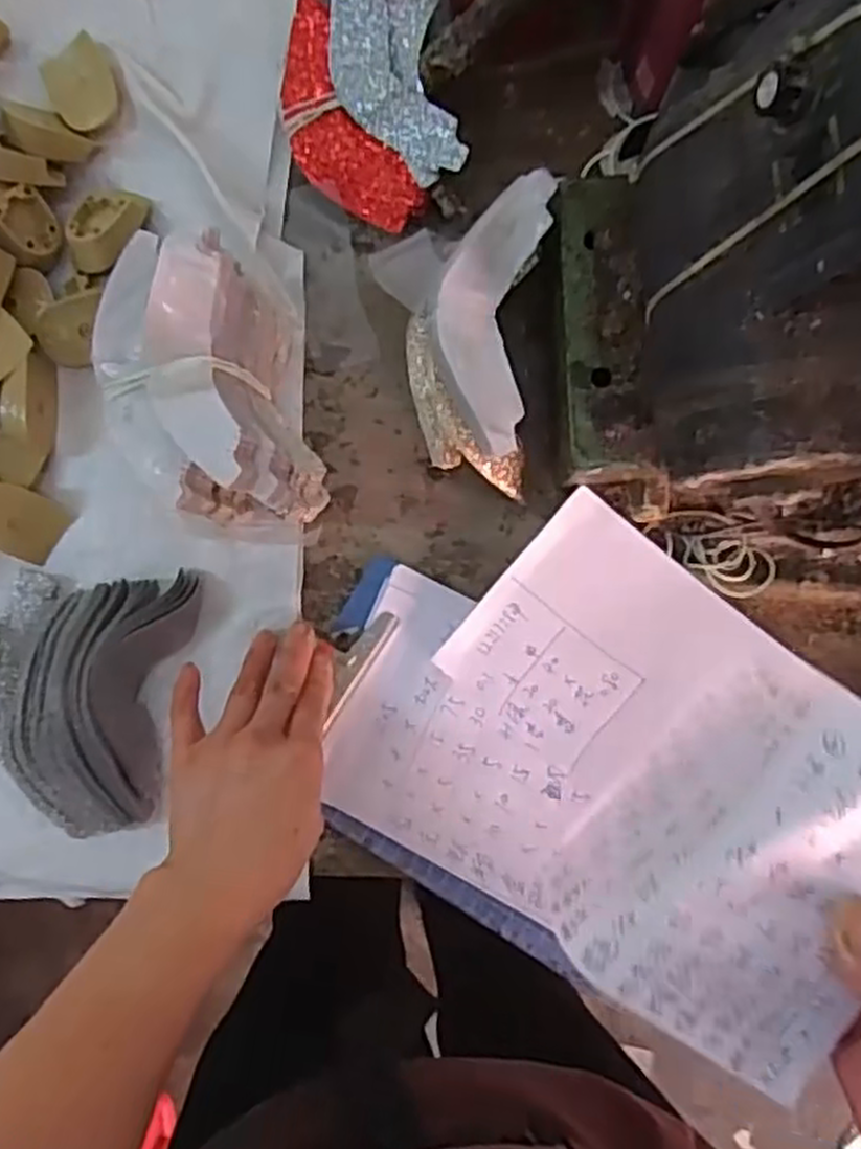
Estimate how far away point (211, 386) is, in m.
0.394
